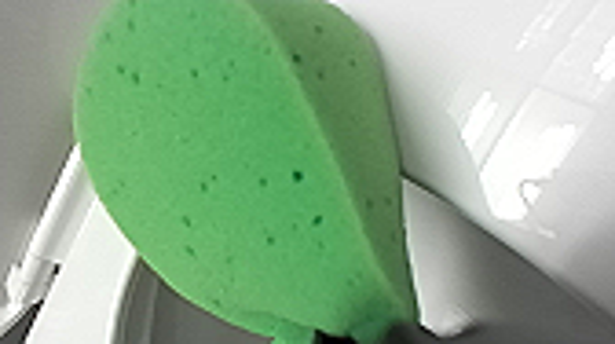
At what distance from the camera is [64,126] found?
0.225 meters

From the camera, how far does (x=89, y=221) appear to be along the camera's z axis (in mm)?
228

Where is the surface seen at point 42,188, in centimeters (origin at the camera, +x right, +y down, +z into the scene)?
(-18.7, 1.0, 23.2)

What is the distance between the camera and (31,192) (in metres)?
0.229

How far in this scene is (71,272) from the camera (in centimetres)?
23.0

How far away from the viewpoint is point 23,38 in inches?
7.84

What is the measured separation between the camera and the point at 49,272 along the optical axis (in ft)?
0.776

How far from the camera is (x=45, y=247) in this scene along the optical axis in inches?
9.07

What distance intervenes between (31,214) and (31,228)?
0.012 m

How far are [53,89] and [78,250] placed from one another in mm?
114

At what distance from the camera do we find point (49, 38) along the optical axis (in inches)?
8.10

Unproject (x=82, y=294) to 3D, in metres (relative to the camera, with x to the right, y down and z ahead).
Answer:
(-0.155, 0.086, 0.227)

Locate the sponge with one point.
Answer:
[239, 166]
